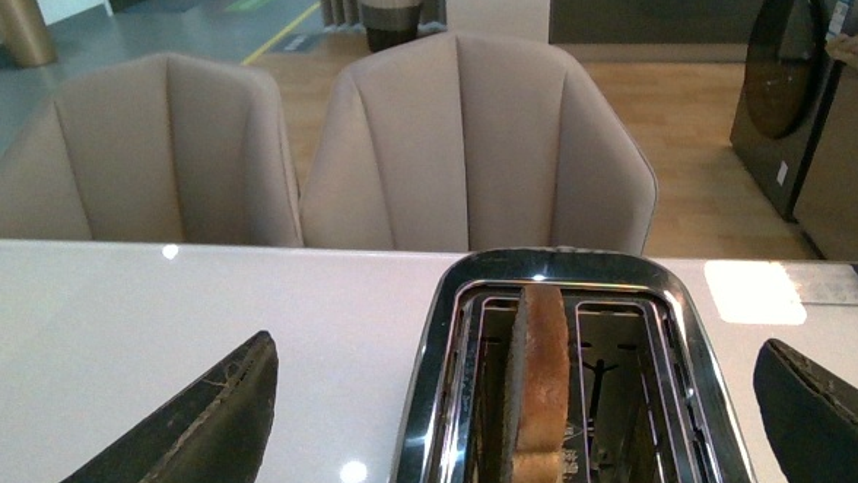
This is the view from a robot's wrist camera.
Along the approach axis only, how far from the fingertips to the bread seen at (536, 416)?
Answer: 8.0 cm
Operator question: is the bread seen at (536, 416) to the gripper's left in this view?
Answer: no
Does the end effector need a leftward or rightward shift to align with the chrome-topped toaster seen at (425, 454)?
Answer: left
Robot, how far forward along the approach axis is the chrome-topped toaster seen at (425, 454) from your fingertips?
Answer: 9.1 cm
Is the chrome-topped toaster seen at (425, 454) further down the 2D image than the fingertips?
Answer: yes
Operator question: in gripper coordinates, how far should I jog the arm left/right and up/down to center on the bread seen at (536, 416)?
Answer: 1.8 cm right, 10.5 cm down
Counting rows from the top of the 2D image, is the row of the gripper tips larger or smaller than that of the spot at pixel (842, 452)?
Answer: smaller
